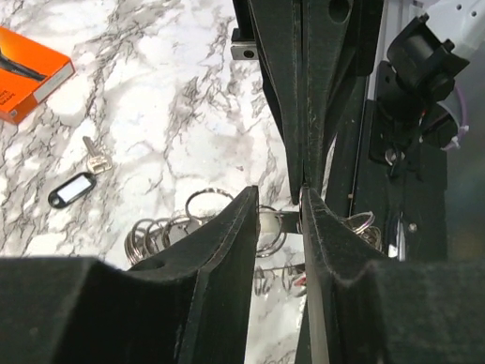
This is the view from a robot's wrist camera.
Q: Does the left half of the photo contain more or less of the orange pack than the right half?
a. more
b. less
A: a. more
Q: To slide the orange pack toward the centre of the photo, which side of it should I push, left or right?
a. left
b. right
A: a. left
